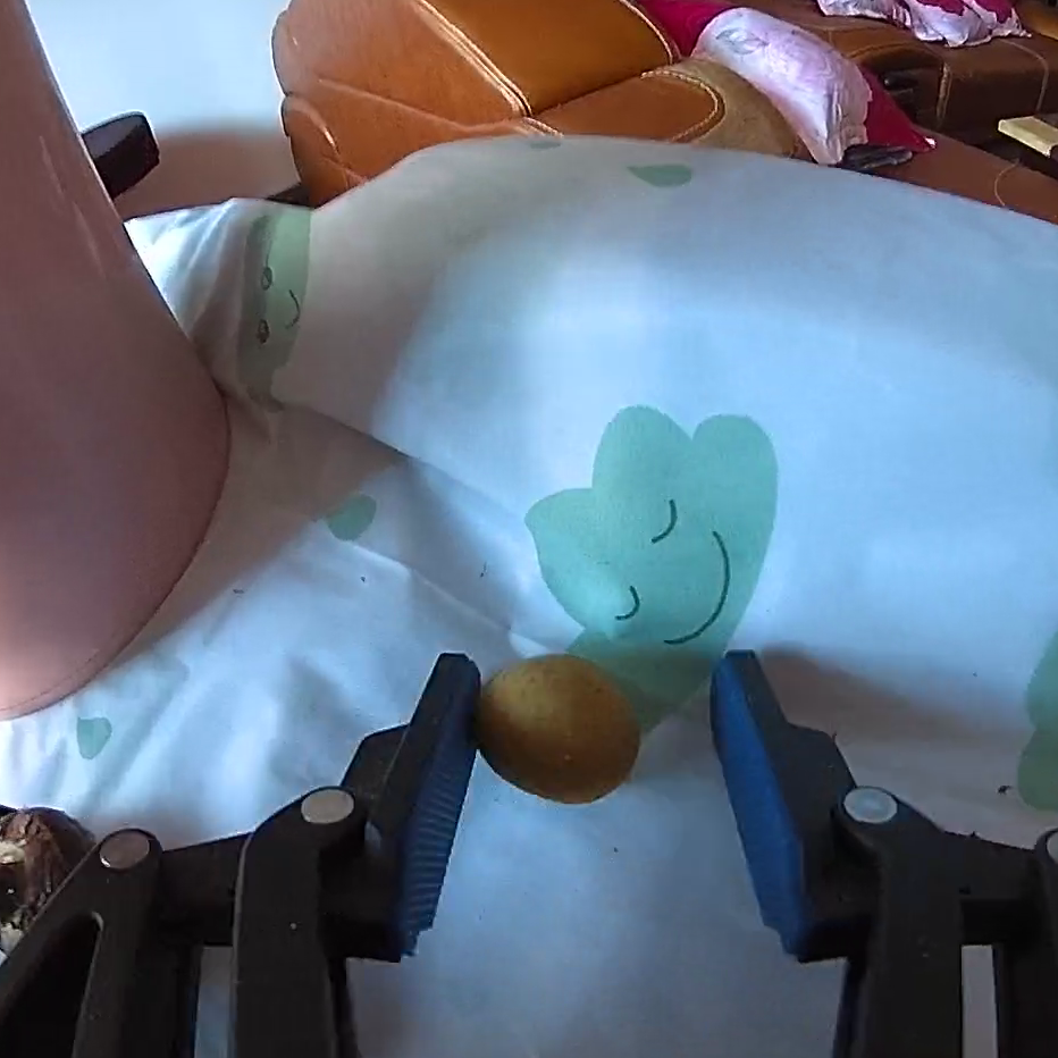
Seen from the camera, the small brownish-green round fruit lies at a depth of 10.5 centimetres.
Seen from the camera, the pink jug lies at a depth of 11.7 centimetres.
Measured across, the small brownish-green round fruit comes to 2.7 centimetres.
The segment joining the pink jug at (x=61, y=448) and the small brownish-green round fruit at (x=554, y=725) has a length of 11.7 centimetres.
